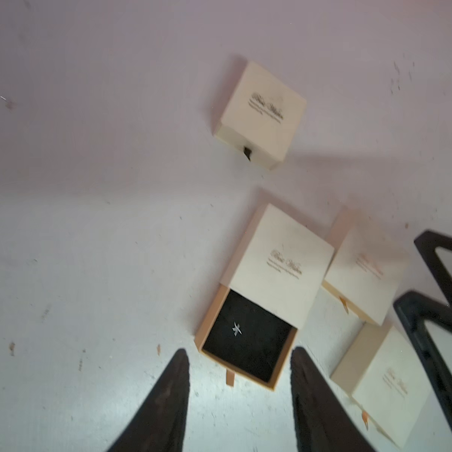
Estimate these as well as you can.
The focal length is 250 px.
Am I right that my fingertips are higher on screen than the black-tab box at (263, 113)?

no

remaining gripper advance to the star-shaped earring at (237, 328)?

5 inches

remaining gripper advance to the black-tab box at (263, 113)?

9 inches

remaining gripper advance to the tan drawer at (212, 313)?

5 inches

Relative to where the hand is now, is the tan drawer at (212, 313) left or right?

left

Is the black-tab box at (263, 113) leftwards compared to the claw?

no

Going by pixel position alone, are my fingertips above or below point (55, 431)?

above

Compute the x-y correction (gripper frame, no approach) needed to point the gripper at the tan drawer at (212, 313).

left 1 inch; down 4 inches

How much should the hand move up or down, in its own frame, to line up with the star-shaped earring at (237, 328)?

down 5 inches

